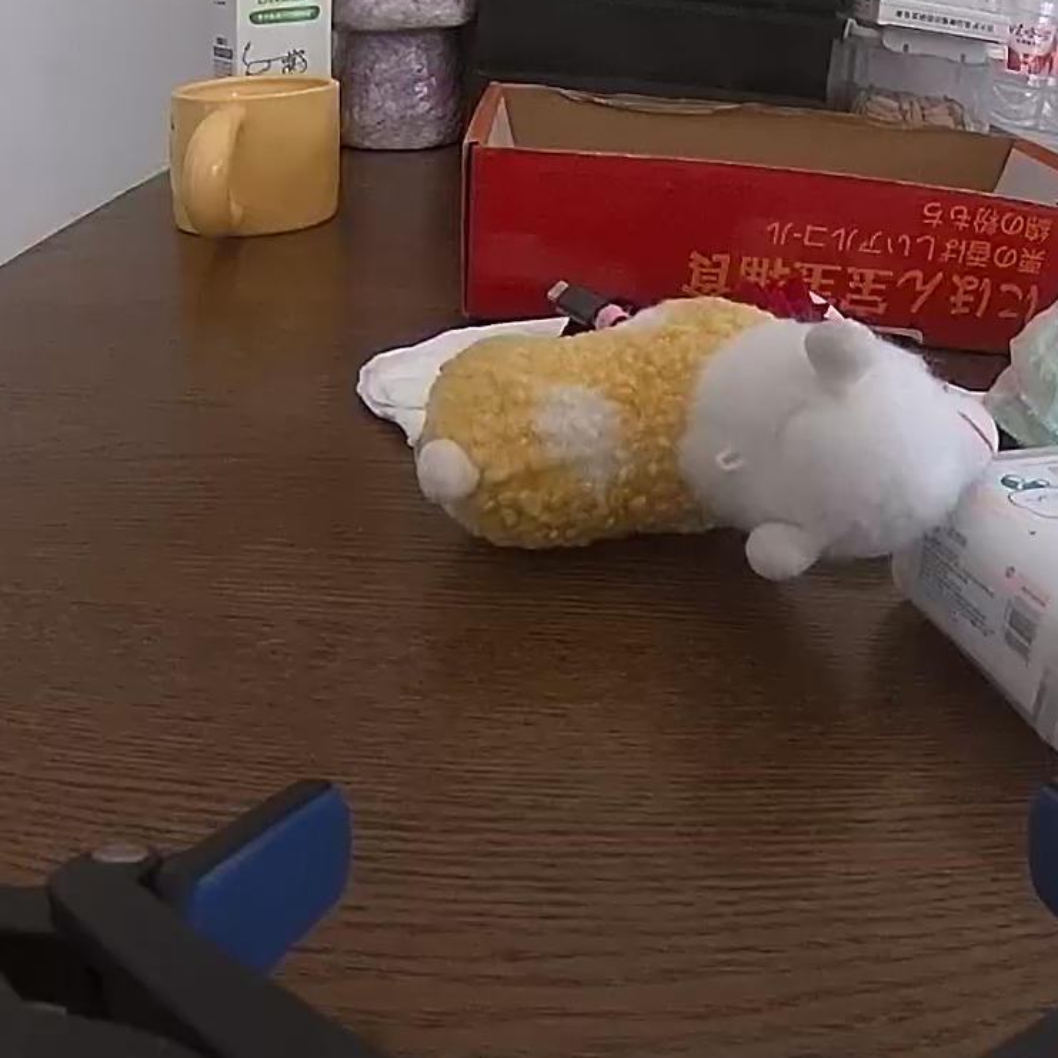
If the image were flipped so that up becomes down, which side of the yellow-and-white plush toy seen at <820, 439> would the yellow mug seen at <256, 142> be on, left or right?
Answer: Left
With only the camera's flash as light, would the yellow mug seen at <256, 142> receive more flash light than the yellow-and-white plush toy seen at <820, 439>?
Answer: No
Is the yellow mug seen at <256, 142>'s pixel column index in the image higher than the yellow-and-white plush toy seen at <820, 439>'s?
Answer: No
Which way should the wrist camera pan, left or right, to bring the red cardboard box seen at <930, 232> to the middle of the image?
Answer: Right
